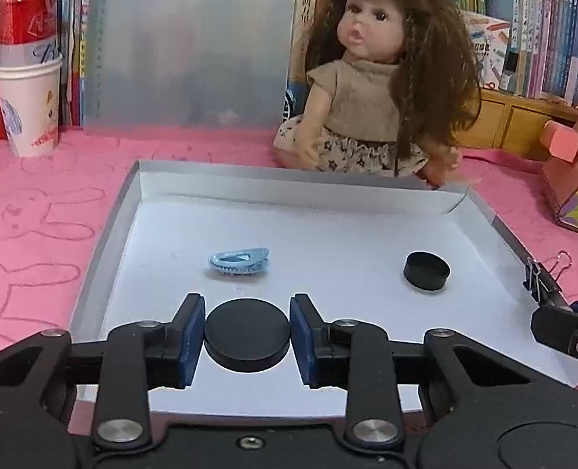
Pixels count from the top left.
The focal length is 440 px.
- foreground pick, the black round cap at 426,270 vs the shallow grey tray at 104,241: shallow grey tray
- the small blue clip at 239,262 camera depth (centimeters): 28.0
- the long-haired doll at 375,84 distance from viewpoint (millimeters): 401
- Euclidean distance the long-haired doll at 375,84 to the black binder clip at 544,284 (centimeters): 24.4
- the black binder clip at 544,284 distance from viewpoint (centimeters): 27.4
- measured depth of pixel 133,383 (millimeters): 73
